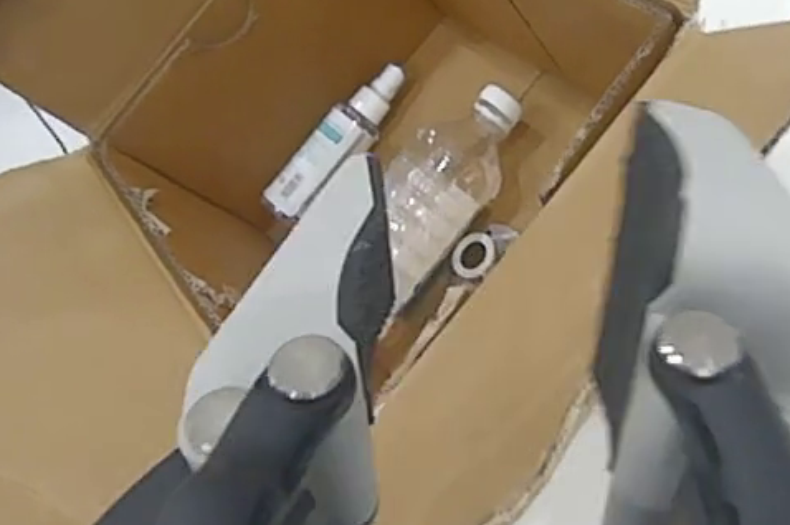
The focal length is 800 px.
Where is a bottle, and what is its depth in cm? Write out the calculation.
Pixel: (351, 129)
Endpoints: (269, 208), (404, 74)
Size in pixels = sqrt((404 - 269)^2 + (208 - 74)^2) = 190 px
Actual size ≈ 13.6 cm
Distance = focal length * actual size / size in pixels = 800 * 13.6 / 190 = 57.3 cm
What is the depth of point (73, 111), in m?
0.484
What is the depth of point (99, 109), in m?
0.492
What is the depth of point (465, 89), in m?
0.578
